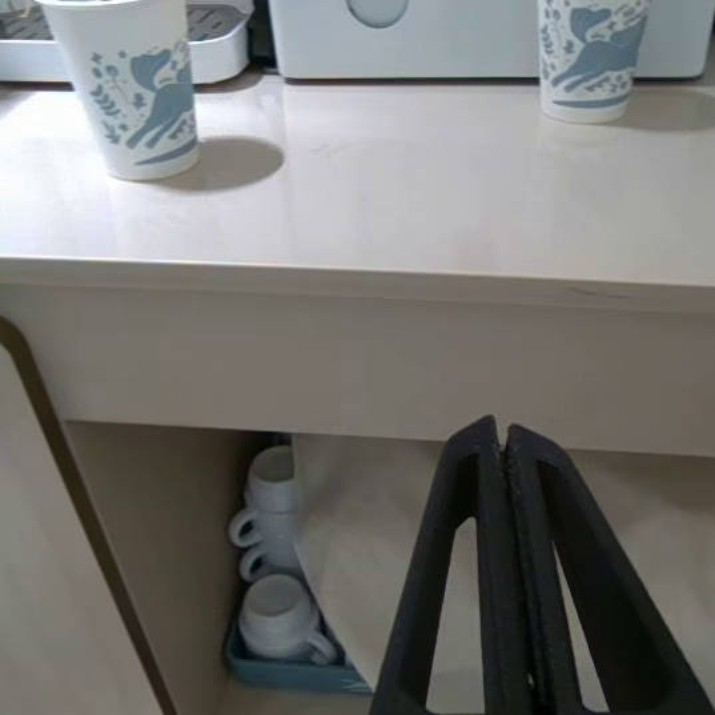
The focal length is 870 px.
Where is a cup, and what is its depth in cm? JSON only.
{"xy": [121, 36], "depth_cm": 42.2}
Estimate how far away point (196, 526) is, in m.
0.71
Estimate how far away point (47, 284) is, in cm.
43.2
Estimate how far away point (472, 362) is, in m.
0.43
